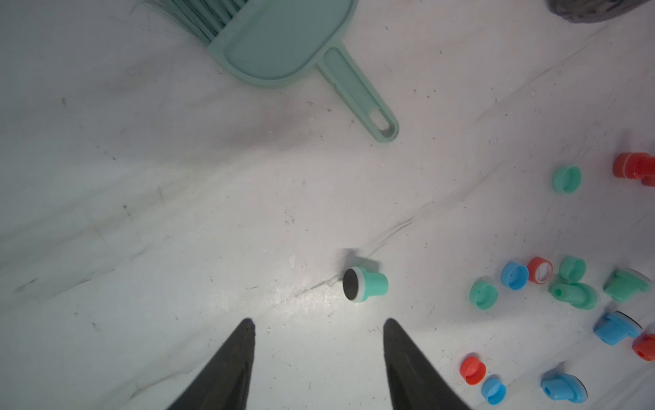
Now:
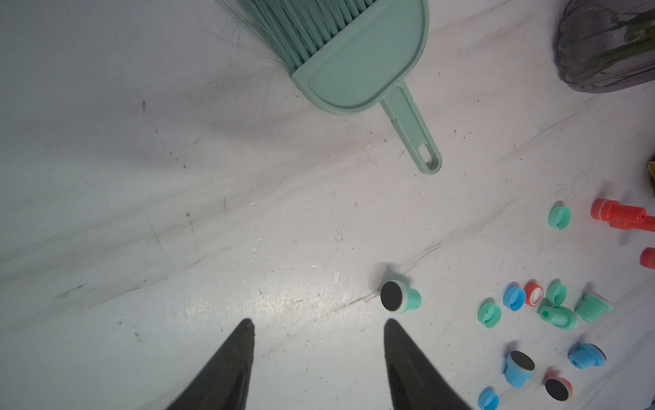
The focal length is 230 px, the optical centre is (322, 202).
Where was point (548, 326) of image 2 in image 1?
[565, 307]
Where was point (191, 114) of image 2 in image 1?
[112, 105]
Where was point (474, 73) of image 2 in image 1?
[432, 20]
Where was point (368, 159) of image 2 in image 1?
[312, 132]
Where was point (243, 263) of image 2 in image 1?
[188, 251]
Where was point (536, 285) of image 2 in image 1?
[543, 260]
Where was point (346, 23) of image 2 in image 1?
out of view
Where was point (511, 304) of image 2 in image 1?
[511, 283]
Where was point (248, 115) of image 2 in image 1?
[171, 99]
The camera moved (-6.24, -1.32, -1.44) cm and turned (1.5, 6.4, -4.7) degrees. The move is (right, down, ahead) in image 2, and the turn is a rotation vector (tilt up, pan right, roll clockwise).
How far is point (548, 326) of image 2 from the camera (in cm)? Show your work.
In image 1: (565, 307)
Lens distortion: small, but non-square pixels can throw off triangulation
Estimated depth ≈ 31.4 cm
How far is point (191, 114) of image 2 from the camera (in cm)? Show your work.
In image 1: (112, 105)
Lens distortion: small
Without the rotation = (112, 105) rotated by (-1.5, -6.4, 4.7) degrees = (72, 81)
Parallax in x = 72 − 191 = -119 px
Pixels from centre = 72 − 322 = -250 px
Depth = (focal length × move right − pixels from centre × move ahead) / parallax = (230 × (-6.24) − (-250) × (-1.44)) / (-119) = (-1435.2 − 360) / (-119) = -1795.2 / (-119) = 15.1 cm
